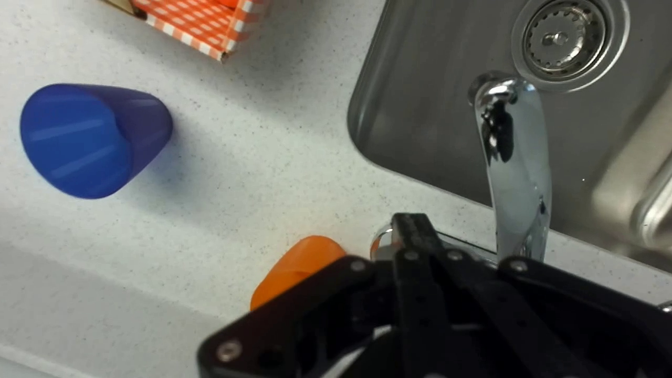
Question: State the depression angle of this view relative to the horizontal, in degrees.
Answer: 69 degrees

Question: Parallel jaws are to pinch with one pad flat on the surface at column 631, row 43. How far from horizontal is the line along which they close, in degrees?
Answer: 78 degrees

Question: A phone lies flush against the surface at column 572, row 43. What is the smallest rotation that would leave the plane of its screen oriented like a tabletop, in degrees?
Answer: 3 degrees

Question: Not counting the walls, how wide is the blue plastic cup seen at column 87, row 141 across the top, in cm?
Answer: 7.1 centimeters

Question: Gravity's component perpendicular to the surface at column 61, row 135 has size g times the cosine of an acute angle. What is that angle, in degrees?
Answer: 83 degrees

